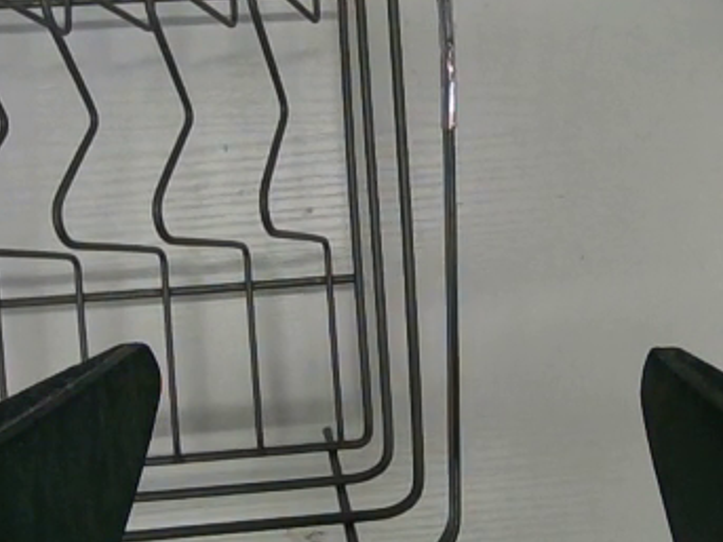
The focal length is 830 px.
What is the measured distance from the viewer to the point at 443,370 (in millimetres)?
329

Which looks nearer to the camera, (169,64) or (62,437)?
(62,437)

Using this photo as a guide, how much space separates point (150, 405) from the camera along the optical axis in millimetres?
152

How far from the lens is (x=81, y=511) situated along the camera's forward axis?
4.80 inches

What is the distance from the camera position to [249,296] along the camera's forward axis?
32.7 centimetres

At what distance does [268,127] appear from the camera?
1.079 feet

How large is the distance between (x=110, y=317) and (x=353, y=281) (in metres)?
0.094

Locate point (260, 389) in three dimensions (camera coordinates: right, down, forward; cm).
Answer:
(-3.9, 4.6, 32.8)

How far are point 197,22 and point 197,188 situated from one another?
66 millimetres

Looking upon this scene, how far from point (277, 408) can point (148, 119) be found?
123mm

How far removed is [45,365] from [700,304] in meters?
0.262

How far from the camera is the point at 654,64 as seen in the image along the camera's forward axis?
33.2cm

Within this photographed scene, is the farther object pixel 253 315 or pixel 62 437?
pixel 253 315

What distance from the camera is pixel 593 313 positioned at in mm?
330

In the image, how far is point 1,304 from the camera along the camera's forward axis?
32.6cm

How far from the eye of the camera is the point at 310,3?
0.330m

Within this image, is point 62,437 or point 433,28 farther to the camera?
point 433,28

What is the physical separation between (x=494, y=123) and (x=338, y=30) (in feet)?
0.238

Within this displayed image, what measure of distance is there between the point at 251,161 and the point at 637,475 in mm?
201

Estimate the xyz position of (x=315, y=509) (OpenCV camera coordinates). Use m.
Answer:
(-0.018, 0.094, 0.328)

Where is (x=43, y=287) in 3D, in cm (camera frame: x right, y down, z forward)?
(-12.2, 0.6, 32.7)
